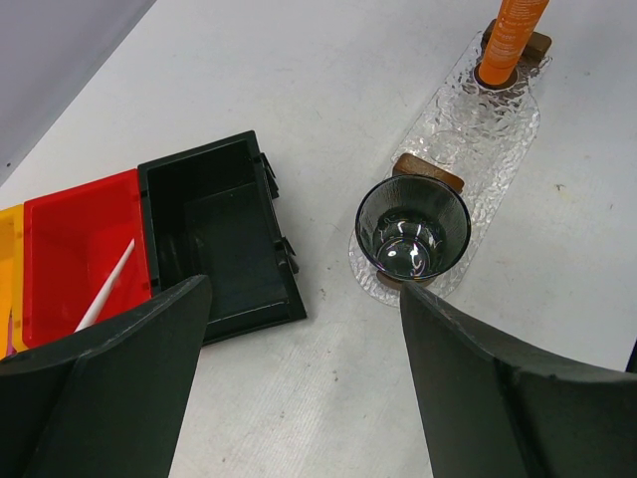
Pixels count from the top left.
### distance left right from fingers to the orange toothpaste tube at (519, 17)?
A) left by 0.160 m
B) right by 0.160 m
B)

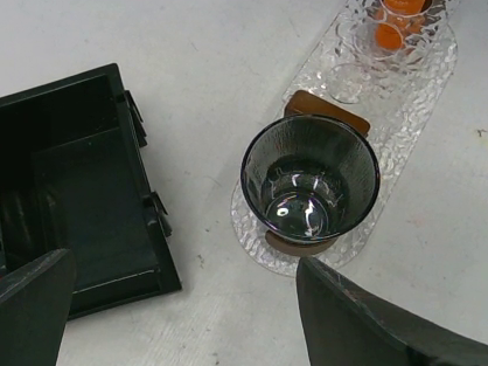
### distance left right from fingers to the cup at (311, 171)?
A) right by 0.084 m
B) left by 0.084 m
A)

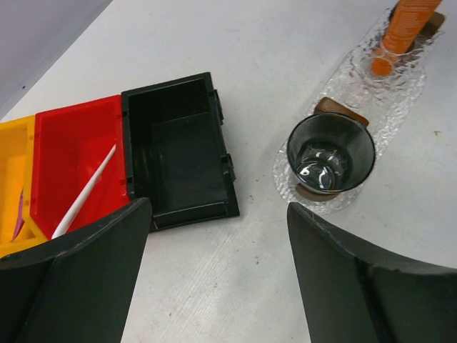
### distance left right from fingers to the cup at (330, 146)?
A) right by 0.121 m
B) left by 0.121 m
A)

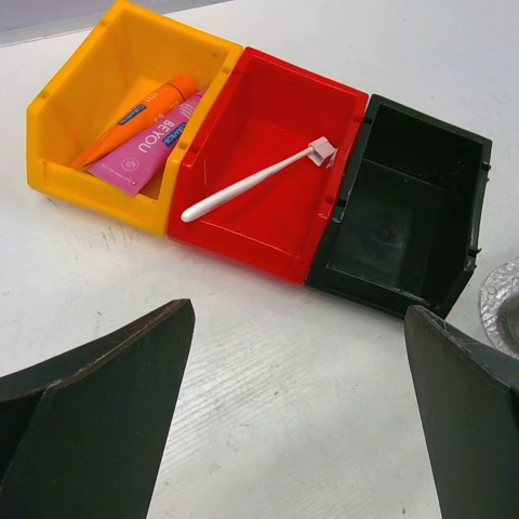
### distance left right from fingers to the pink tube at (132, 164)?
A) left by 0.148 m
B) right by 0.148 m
A)

